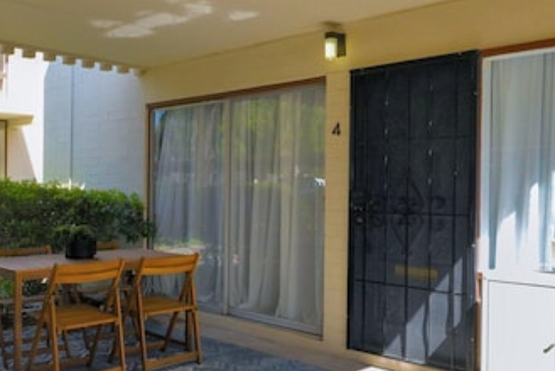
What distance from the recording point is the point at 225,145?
6149mm

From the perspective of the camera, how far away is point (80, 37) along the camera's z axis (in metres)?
5.50

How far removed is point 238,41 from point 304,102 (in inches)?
33.3

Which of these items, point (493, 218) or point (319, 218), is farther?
point (319, 218)

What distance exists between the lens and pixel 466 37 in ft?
14.5

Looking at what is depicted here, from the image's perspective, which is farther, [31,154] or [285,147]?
[31,154]

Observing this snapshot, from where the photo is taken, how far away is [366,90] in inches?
193

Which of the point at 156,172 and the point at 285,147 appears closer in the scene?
the point at 285,147

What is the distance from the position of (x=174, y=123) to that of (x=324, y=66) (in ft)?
6.87

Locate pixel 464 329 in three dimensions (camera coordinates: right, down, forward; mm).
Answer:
(1287, 997, 4317)

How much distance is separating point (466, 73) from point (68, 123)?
5418mm

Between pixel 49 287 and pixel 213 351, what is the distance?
5.44 feet

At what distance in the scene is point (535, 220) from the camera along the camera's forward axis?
414 centimetres

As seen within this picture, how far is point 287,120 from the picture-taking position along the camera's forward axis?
563 centimetres

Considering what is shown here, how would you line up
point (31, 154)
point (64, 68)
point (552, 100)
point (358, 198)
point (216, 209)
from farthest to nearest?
point (31, 154), point (64, 68), point (216, 209), point (358, 198), point (552, 100)

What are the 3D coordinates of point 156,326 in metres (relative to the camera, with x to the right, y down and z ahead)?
(-1.19, 1.37, 5.93)

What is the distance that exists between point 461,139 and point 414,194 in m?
0.53

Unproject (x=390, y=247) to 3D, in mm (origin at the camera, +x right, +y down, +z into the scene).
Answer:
(857, 472, 4758)

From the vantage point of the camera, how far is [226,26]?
5146mm

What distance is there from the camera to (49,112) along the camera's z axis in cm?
830

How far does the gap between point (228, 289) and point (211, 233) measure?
1.97ft

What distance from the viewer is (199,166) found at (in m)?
6.38

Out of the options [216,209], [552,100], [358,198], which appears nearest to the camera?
[552,100]
